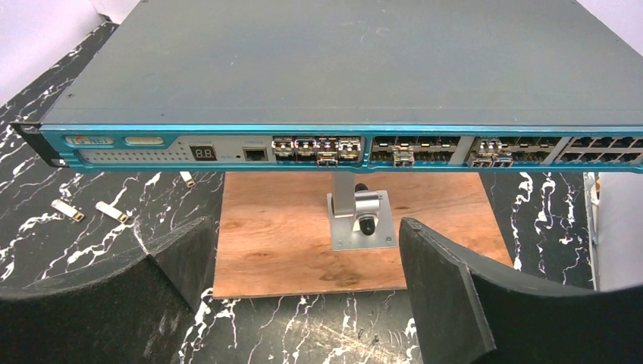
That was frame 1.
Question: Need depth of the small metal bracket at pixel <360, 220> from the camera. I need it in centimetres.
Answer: 46.9 centimeters.

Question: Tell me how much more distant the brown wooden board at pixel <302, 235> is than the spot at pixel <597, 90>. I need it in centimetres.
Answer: 27.0 centimeters.

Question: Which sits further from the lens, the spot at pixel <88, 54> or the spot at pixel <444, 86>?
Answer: The spot at pixel <88, 54>.

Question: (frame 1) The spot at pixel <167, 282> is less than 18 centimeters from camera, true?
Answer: Yes.

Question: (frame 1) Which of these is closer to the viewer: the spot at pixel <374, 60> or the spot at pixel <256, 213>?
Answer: The spot at pixel <374, 60>.

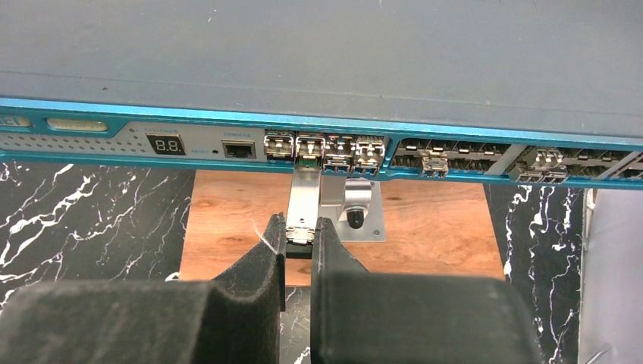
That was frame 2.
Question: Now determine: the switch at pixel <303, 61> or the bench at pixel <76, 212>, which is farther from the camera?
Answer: The bench.

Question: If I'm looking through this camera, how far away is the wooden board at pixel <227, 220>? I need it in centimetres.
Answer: 44.6 centimeters.

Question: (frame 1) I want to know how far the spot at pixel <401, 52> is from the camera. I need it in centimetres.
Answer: 26.2 centimeters.

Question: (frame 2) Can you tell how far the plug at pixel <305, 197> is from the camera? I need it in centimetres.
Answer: 14.9 centimeters.

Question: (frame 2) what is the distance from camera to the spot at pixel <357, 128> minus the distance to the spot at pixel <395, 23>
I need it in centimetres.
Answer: -4.8 centimeters.

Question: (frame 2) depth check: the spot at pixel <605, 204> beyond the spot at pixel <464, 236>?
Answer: Yes.

